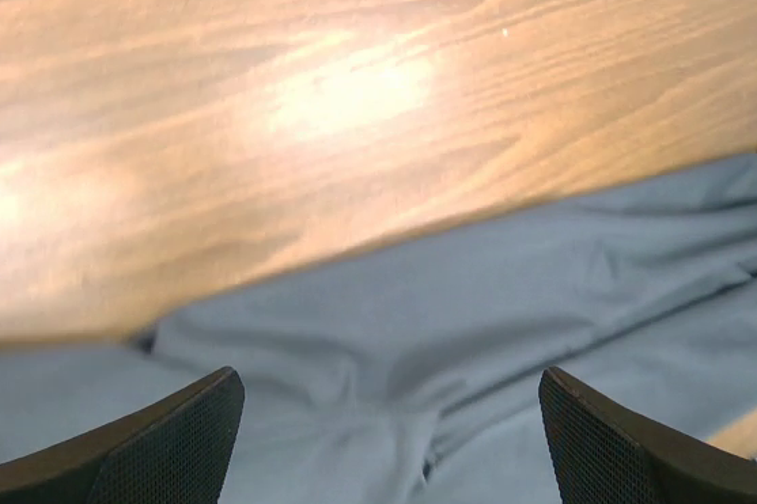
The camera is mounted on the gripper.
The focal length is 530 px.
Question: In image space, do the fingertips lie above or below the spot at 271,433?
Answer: Above.

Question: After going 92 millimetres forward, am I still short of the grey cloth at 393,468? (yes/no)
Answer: No.

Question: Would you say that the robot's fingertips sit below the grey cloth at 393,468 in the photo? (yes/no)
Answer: No.

